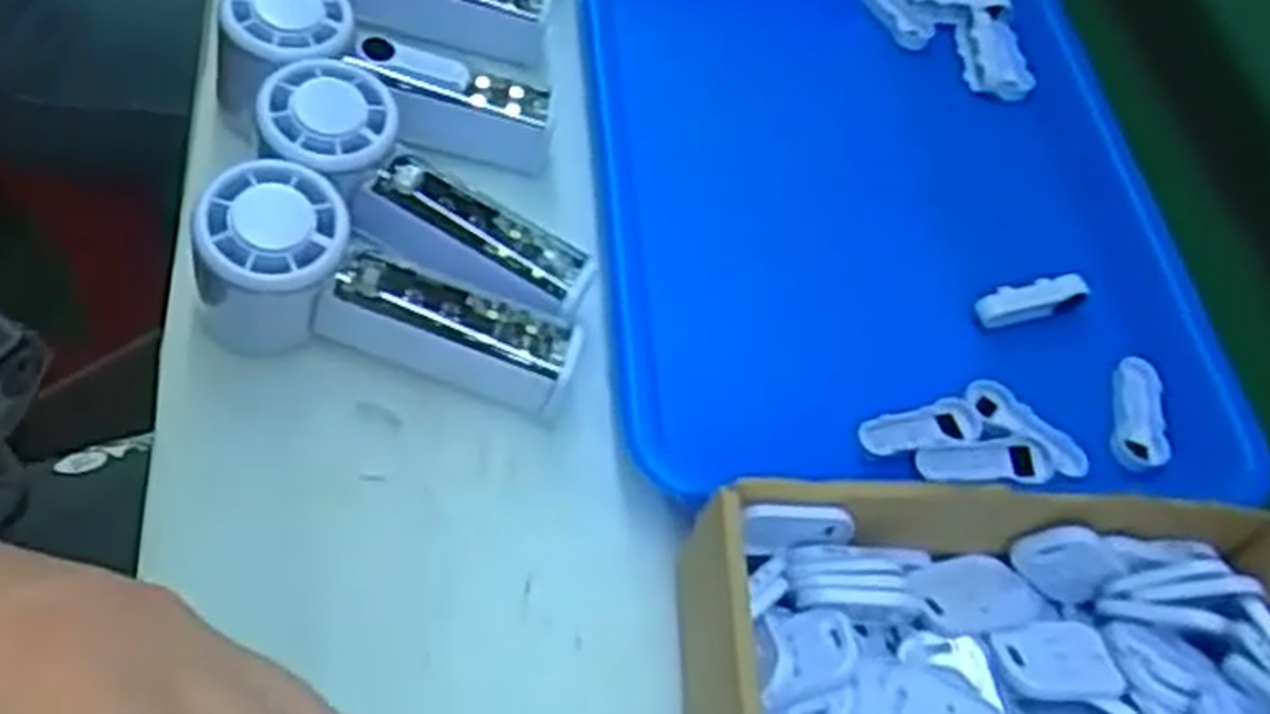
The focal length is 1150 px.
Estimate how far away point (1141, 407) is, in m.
0.48
